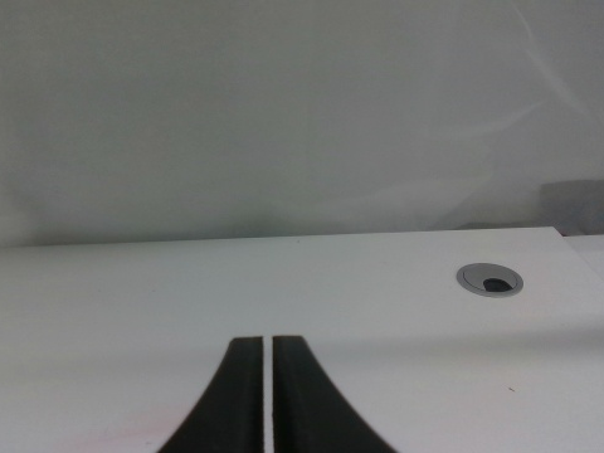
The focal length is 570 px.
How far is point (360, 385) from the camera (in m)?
0.40
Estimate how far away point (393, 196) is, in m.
0.61
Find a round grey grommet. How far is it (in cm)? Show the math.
Position in the image: (491, 281)
Edge pixels: (457, 279), (521, 279)
Apparent size = 521 - 457 = 64 px
True size ≈ 5.6 cm
Distance = focal length * true size / apparent size = 570 * 5.6 / 64 = 49.9 cm
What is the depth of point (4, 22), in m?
0.51
